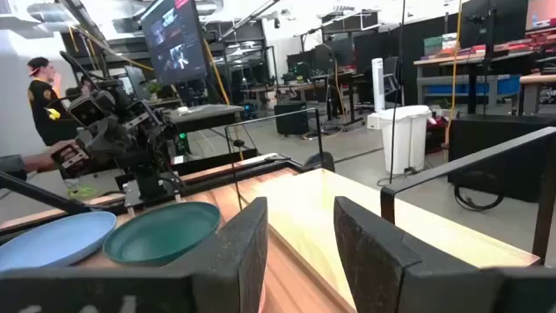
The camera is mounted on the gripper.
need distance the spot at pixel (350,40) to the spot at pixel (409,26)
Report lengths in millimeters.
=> The distance is about 784 mm.
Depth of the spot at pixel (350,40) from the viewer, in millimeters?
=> That's 3988 mm.
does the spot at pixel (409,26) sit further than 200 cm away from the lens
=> yep
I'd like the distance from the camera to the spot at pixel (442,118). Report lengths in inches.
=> Close to 114.0 in.
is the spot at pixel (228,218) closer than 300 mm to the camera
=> nope
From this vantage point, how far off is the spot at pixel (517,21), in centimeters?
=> Approximately 210.5 cm.
